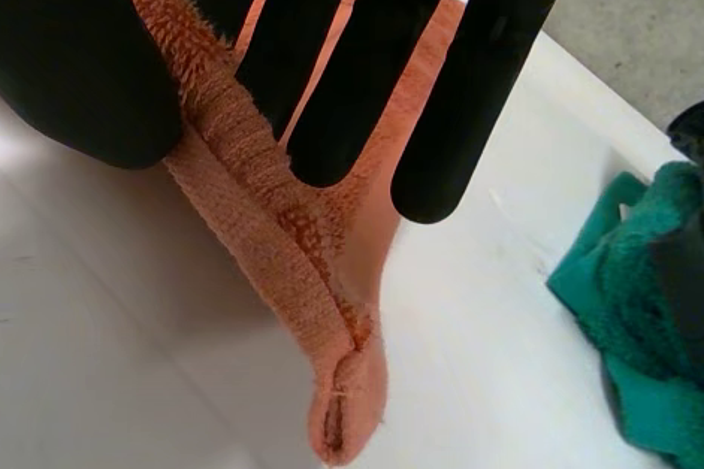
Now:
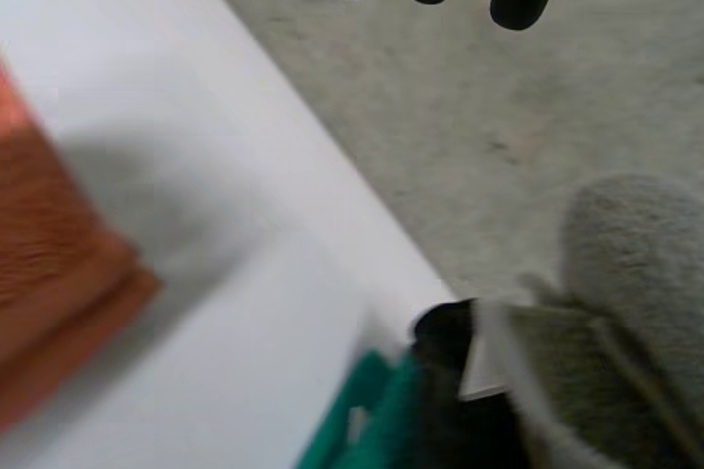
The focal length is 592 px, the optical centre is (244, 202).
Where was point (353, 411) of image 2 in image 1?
[620, 206]
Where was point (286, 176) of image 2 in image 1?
hidden
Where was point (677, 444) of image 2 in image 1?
out of view
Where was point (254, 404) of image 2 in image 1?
[535, 190]
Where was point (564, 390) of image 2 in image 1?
out of view
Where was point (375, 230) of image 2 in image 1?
[599, 96]
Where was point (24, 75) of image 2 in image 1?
out of view
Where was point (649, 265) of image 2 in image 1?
out of view
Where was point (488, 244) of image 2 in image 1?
out of view
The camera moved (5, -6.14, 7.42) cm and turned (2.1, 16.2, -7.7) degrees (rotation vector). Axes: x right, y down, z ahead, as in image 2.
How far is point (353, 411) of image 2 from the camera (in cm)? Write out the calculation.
Match in image 1: (620, 206)
Lens distortion: small
Corrected for the turn = (620, 206) rotated by (-2.1, -16.2, 7.7) degrees = (413, 260)
Parallax in y = 260 − 411 = -151 px
Pixels from centre = 260 − 202 = 58 px
Depth = (focal length × move down − pixels from centre × move ahead) ÷ parallax = (592 × (-6.14) − 58 × 7.42) ÷ (-151) = (-3634.88 − 430.36) ÷ (-151) = -4065.24 ÷ (-151) = 26.9 cm
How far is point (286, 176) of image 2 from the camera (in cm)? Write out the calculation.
Match in image 1: hidden, so can't triangulate
Estimated depth ≈ 39.7 cm
